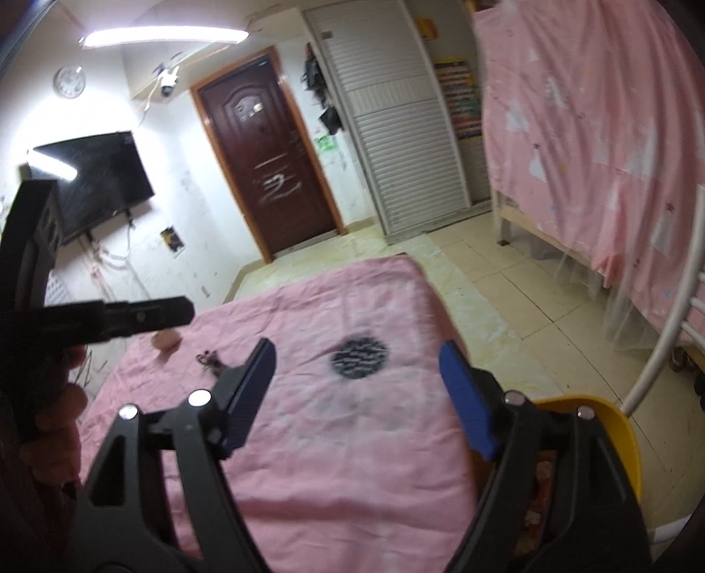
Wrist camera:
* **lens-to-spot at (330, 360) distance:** 24cm
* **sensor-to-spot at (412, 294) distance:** 28cm
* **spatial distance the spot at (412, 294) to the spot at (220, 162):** 262cm
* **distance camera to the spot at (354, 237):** 255cm
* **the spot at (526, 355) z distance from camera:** 92cm
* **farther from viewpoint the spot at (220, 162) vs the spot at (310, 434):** The spot at (220, 162)
